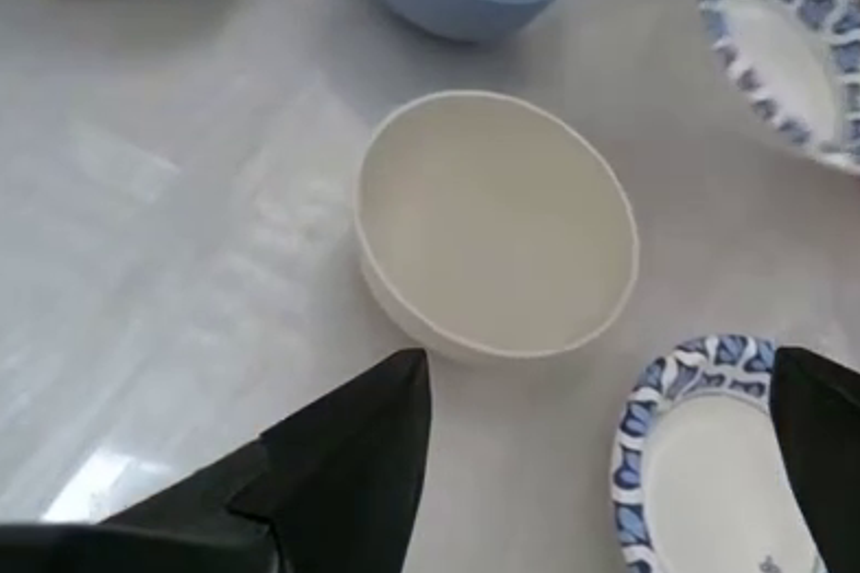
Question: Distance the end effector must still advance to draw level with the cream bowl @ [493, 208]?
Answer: Roughly 0.332 meters ahead of the tips.

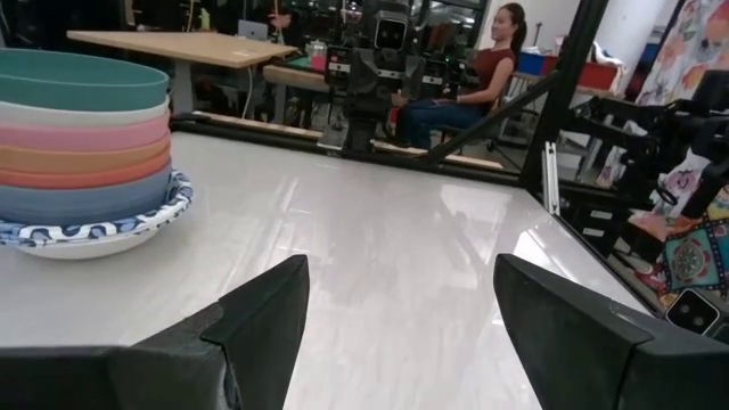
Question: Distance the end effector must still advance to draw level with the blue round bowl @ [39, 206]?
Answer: Roughly 0.184 meters ahead of the tips.

